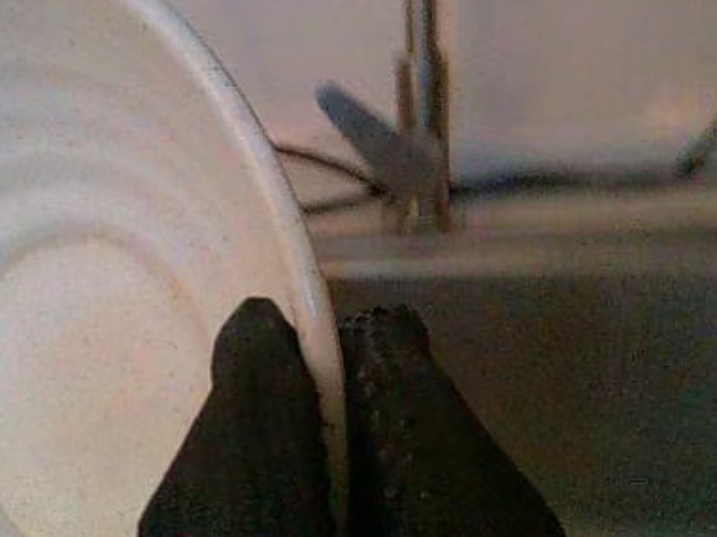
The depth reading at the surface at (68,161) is 0.136 metres.
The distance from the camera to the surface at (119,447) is 0.139 metres.
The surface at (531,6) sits 0.438 metres from the camera.
